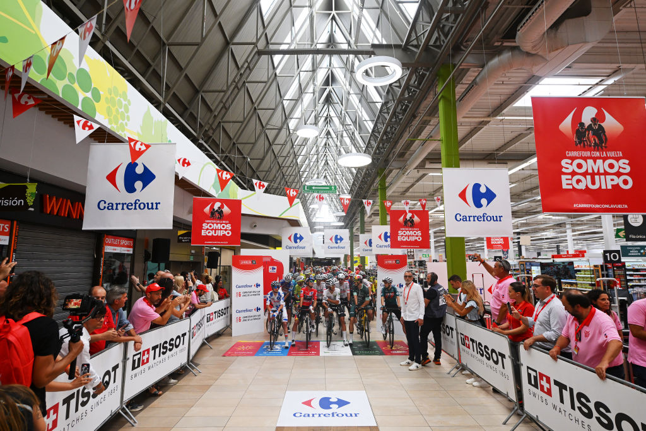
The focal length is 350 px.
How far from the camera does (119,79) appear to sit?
228 inches

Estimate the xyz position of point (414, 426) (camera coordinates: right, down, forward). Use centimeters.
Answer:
(108, 250, 412)

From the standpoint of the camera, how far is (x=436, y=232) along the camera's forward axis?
43.7 metres

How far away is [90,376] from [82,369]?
106 mm

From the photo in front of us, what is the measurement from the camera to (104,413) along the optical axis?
12.3ft

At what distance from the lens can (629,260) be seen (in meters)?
12.9

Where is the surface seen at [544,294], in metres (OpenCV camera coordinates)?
(2.61, 0.93, 4.10)

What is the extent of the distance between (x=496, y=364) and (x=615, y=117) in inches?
130

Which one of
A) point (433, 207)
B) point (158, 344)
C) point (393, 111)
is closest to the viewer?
point (158, 344)

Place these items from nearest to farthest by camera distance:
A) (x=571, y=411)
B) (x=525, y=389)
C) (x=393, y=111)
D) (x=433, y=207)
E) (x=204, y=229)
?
(x=571, y=411), (x=525, y=389), (x=204, y=229), (x=393, y=111), (x=433, y=207)

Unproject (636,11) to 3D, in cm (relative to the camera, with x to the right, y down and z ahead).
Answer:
(605, -394, 672)

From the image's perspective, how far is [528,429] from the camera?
13.3ft

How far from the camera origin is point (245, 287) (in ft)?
31.7

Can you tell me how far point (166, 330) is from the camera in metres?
5.25

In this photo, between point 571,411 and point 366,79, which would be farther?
point 366,79

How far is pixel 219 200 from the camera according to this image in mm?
8945

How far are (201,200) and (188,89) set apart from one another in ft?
13.8

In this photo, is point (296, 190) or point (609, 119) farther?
point (296, 190)

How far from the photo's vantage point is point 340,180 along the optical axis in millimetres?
35438

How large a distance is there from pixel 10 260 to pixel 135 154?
3129 millimetres

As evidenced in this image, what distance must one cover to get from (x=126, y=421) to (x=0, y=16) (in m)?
4.65

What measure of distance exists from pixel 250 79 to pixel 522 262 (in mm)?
13026
